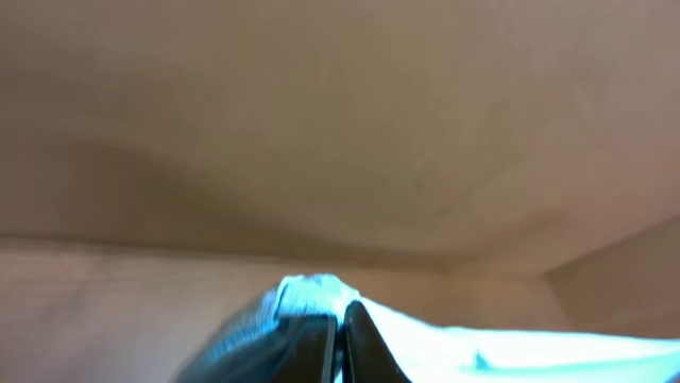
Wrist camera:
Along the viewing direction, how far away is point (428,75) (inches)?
11.5 inches
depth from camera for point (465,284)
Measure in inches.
31.0 inches
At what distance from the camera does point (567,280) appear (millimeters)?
972 millimeters
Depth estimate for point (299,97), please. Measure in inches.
11.4 inches
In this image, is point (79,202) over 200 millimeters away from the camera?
yes
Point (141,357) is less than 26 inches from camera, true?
yes
